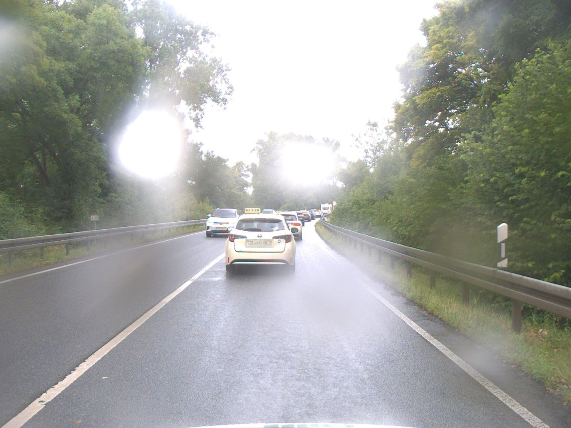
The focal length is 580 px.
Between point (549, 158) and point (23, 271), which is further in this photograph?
point (23, 271)

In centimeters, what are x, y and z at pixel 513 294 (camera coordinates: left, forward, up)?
(-289, 736, -97)

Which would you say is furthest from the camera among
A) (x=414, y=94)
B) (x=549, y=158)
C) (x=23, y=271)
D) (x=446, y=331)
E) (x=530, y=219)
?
(x=414, y=94)

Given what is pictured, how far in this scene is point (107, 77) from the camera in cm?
2459

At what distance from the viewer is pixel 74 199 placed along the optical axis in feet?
86.8

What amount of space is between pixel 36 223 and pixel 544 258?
60.3ft

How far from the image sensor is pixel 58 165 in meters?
26.9

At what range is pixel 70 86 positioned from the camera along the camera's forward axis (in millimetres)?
23247

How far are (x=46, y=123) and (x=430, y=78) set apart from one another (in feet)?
46.0

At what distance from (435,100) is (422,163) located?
10.5 feet

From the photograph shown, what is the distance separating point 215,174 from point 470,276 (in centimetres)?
6141

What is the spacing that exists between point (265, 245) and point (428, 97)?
7.91m

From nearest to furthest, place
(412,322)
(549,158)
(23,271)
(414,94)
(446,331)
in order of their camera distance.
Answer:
(446,331)
(412,322)
(549,158)
(23,271)
(414,94)

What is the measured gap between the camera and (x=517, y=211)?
9599mm

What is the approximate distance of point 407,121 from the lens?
825 inches

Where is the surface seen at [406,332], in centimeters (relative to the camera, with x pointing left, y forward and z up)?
(-156, 747, -146)

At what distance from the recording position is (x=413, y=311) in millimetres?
9590

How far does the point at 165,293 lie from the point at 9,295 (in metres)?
2.68

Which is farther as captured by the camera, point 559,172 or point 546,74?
point 559,172

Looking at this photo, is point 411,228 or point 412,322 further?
point 411,228

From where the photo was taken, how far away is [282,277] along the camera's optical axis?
44.4ft

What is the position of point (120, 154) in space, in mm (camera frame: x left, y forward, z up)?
(9061, 31552, 3098)

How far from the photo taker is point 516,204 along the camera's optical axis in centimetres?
935
